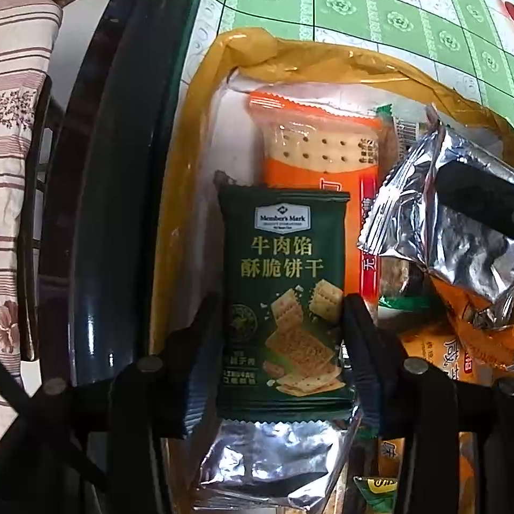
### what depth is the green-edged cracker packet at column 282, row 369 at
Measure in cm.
11.0 centimetres

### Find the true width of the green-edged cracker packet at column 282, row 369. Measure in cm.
4.2 centimetres

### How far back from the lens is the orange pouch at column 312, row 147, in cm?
14.4 centimetres

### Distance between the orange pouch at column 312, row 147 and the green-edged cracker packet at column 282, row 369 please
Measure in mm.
94 millimetres

